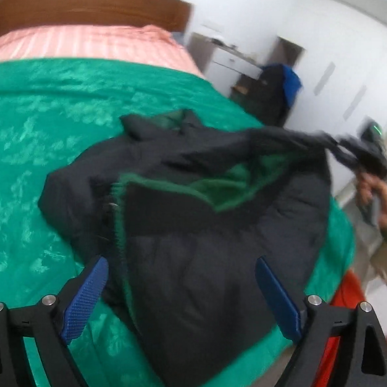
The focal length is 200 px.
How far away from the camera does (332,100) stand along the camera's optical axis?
1.67m

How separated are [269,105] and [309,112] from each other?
2.139 feet

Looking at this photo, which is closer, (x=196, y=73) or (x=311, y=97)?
(x=196, y=73)

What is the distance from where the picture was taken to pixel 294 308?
0.214 ft

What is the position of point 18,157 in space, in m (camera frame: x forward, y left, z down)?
(0.258, 0.307, -0.069)

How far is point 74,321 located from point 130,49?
1464mm

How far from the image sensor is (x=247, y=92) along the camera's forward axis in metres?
1.76

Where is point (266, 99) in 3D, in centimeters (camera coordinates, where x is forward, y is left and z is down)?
(164.9, -67.4, -86.2)

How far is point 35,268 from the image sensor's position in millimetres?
178

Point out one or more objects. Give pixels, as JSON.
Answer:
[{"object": "green bedspread", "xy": [2, 169]}, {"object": "black padded jacket", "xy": [208, 234]}]

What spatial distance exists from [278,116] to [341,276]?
1.85 m

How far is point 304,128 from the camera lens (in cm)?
201.6

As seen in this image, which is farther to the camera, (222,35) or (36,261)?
(222,35)

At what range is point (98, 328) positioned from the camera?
0.17 m

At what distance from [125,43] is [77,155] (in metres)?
1.25

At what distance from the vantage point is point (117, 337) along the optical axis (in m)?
0.17

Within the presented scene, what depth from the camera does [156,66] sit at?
1.01 meters

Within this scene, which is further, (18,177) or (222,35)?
(222,35)
